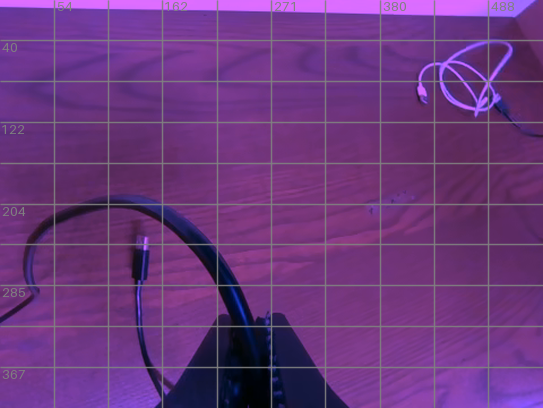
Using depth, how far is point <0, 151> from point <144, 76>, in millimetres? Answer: roughly 166 mm
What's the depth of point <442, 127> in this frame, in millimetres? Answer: Point <442, 127> sits about 575 mm away.
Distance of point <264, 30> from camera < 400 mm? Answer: No
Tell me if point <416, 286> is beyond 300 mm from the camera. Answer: Yes
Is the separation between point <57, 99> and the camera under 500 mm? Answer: Yes
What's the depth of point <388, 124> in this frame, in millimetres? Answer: Approximately 533 mm.
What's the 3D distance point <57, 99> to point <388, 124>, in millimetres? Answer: About 422 mm, straight-line.
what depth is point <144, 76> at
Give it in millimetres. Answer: It's roughly 410 mm from the lens.
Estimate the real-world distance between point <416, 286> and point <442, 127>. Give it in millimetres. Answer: Roughly 261 mm.
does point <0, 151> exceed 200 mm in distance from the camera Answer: Yes
